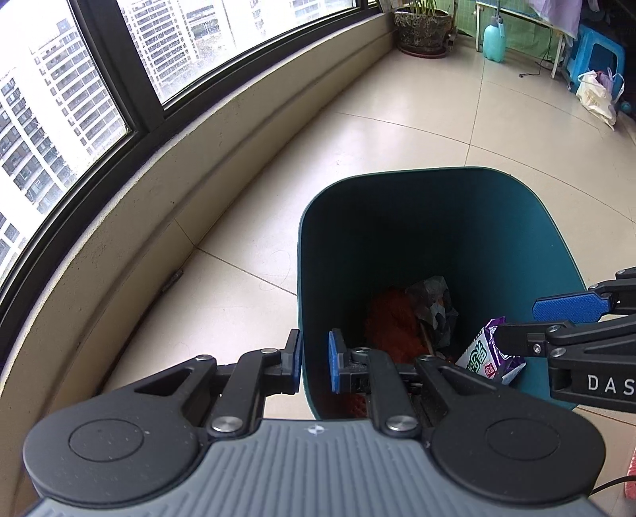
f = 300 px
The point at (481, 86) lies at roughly 101.9 cm from the camera.
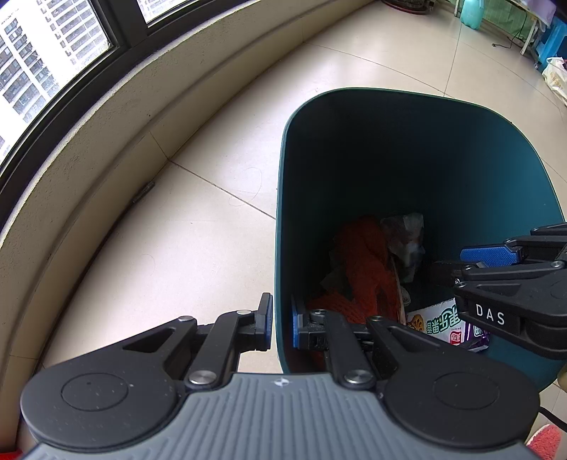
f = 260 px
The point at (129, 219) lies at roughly 47.3 cm from the camera.
